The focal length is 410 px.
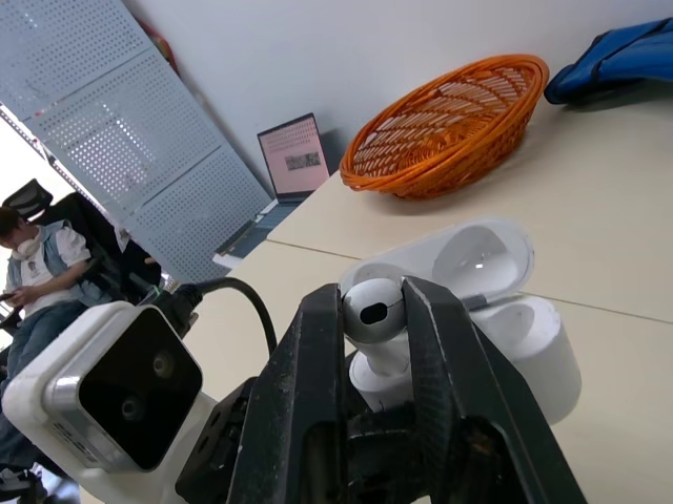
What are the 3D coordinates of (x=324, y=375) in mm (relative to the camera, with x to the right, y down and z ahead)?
(-2, 20, 65)

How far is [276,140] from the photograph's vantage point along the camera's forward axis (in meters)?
1.200

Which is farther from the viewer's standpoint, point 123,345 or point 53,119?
point 53,119

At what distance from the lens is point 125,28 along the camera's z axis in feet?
4.190

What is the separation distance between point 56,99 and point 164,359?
4.693 feet

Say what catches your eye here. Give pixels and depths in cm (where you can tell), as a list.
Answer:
- white earbud (370, 316): 9.4 cm
- person (37, 273)

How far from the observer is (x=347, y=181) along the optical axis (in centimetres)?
56.5

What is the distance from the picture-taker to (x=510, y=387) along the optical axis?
0.064 metres

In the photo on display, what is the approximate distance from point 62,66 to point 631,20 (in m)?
1.419

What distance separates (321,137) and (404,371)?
106.0cm

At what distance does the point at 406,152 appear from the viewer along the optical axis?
0.674 m

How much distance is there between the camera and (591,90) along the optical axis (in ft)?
1.587

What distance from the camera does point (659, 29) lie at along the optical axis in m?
0.448

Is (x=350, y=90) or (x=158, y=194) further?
(x=158, y=194)

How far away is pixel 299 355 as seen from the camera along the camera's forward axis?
6.9 centimetres

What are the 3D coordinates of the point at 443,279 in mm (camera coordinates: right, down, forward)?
(30, 8, 117)

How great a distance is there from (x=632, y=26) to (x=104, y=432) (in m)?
0.633
